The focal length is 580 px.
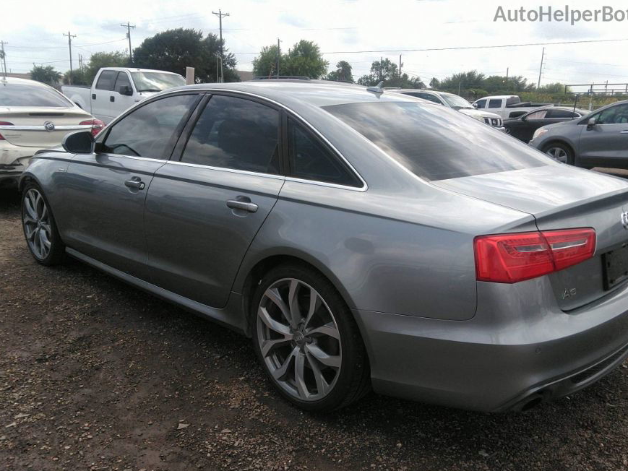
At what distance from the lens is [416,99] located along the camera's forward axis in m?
3.56

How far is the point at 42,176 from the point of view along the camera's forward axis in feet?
15.4

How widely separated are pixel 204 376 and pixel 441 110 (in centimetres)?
209

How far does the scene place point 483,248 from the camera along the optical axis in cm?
210

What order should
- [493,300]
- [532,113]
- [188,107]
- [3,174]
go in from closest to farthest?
[493,300] → [188,107] → [3,174] → [532,113]

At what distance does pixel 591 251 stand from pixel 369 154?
3.38 ft

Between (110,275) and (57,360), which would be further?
(110,275)

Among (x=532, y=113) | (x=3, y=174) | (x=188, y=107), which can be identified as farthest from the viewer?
(x=532, y=113)

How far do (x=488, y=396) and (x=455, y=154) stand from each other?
4.09 ft

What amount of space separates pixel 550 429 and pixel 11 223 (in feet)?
20.1

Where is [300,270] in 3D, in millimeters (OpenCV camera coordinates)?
(-58, 161, 2645)

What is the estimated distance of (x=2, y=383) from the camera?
10.0 feet

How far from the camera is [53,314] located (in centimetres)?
398

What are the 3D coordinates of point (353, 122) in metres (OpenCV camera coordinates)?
(0.20, -0.56, 2.87)

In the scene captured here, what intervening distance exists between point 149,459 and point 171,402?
0.47 metres

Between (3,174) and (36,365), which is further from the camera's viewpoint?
(3,174)

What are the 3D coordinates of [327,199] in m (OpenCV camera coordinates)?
(0.06, -0.16, 2.61)

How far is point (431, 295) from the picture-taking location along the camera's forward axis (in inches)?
86.6

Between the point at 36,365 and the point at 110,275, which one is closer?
the point at 36,365

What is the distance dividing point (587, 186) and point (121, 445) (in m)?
2.39

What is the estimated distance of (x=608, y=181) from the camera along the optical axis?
276 centimetres

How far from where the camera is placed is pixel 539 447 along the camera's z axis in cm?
252

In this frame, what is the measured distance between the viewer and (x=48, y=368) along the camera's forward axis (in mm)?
3235
